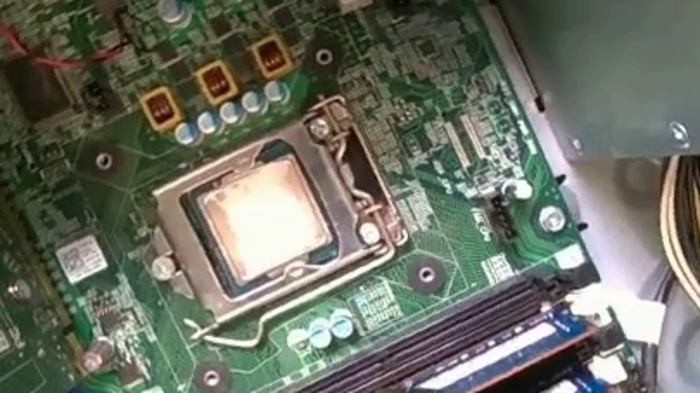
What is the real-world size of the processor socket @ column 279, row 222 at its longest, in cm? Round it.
Roughly 7 cm

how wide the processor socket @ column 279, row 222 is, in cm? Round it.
Roughly 5 cm

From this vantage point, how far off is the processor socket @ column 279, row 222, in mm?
Roughly 208 mm

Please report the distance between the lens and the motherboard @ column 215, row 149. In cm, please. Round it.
Roughly 21 cm

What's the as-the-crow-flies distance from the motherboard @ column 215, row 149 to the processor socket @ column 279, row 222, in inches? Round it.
Roughly 1 in

